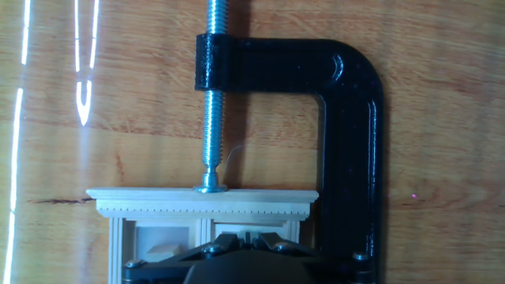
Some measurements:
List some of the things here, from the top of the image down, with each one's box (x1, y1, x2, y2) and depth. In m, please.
1. black C-clamp: [195, 34, 384, 282]; 0.254 m
2. white miniature cabinet: [87, 188, 318, 284]; 0.266 m

